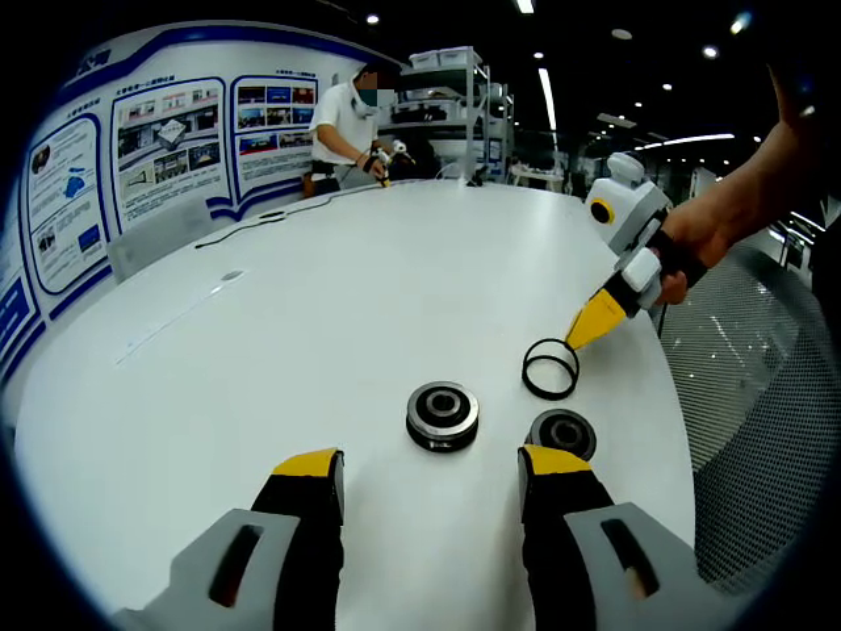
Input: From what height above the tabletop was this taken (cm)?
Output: 14.7 cm
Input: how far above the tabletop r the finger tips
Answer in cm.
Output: 3.3 cm
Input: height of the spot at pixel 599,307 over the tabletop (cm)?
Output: 5.8 cm
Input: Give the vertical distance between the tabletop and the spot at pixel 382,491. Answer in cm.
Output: 0.0 cm
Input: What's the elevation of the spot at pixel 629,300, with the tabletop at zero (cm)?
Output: 6.6 cm
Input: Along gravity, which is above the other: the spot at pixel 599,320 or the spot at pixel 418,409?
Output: the spot at pixel 599,320
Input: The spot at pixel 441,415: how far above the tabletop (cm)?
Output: 2.1 cm
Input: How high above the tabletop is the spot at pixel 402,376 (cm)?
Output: 0.0 cm
